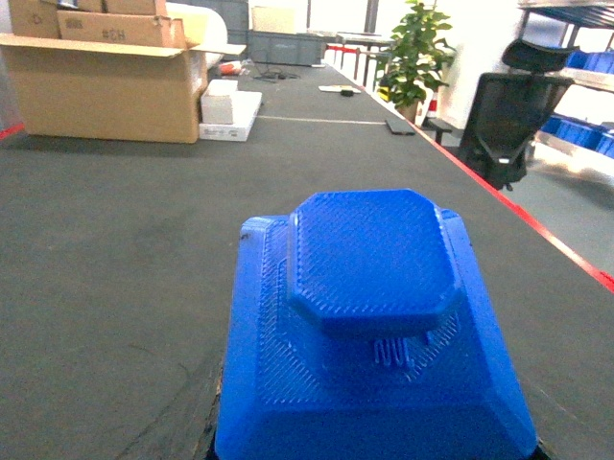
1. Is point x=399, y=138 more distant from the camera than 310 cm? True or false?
false
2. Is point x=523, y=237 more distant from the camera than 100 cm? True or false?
false
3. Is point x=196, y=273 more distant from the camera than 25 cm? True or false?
true
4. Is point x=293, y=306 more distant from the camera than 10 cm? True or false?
false
